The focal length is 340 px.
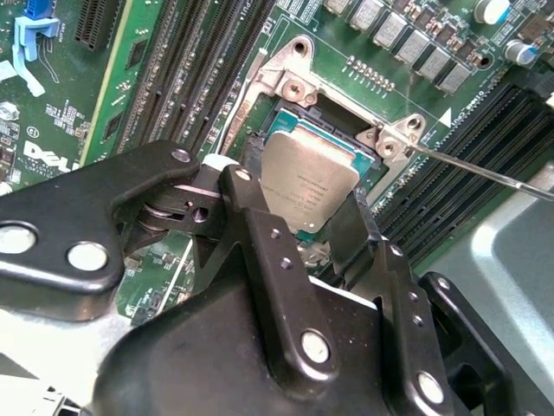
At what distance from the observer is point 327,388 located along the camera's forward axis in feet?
0.199

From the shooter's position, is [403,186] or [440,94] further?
[403,186]

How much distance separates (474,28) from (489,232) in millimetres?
95

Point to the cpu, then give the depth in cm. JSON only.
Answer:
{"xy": [307, 178], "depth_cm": 14.6}

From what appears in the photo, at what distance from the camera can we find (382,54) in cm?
12.7

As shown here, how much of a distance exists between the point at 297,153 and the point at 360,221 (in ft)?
0.122

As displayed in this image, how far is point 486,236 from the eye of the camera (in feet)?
0.547

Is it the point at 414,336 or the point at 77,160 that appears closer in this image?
the point at 414,336

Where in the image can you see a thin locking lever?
(485, 172)

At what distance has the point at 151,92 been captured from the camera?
132 millimetres

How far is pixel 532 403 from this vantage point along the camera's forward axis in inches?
3.21

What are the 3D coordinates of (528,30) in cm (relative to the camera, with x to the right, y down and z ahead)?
(9.0, -6.2, 12.1)

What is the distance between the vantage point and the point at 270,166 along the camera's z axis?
0.144 m

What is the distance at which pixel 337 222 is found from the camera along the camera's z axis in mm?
150

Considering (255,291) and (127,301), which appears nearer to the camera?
(255,291)

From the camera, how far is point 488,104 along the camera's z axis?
0.433 ft

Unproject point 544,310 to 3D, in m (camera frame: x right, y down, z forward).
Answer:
(0.104, 0.041, 0.131)

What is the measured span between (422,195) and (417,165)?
0.016 metres

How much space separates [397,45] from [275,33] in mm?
44
